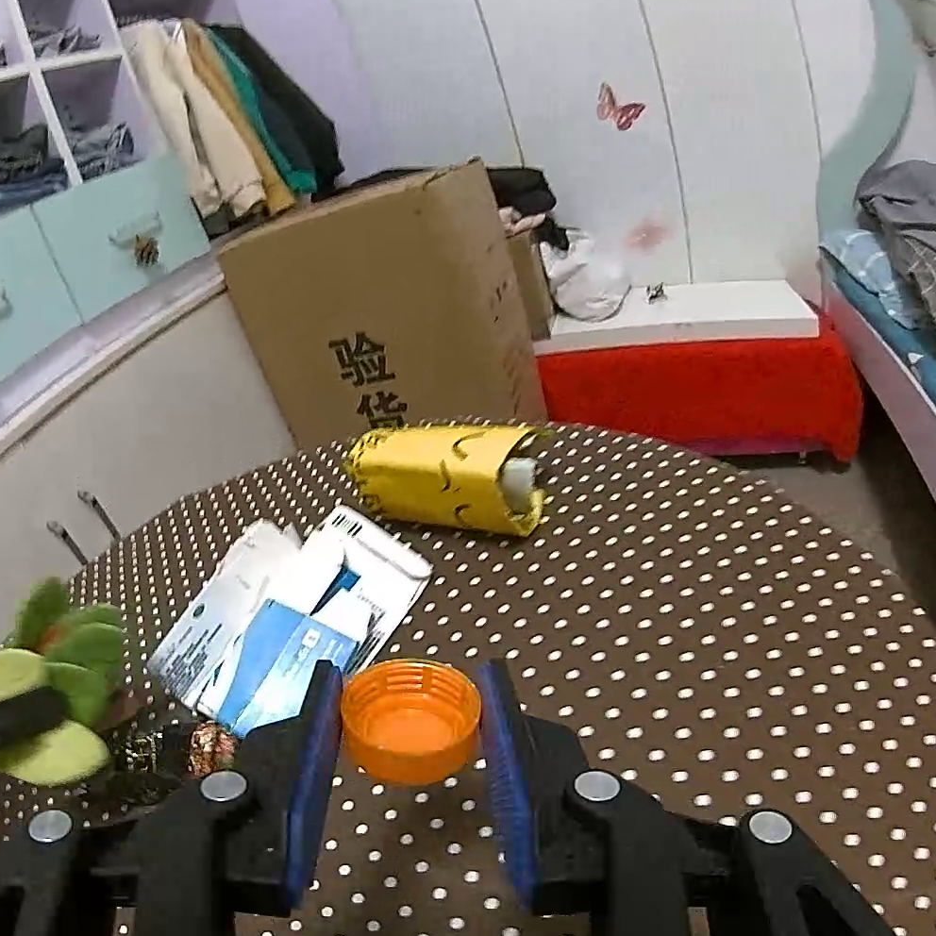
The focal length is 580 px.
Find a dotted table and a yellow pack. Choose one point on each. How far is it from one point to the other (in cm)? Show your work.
Dotted table: at (692, 706), depth ≈ 17.9 cm
Yellow pack: at (451, 475), depth ≈ 25.8 cm
Offset across the image ≈ 11.7 cm
Depth offset = 25.8 - 17.9 = 7.9 cm
Total distance = sqrt(offset across the image^2 + depth offset^2) = sqrt(11.7^2 + 7.9^2) = 14.1 cm
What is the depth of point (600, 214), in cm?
129.1
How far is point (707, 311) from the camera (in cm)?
115.0
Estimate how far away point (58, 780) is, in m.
0.17
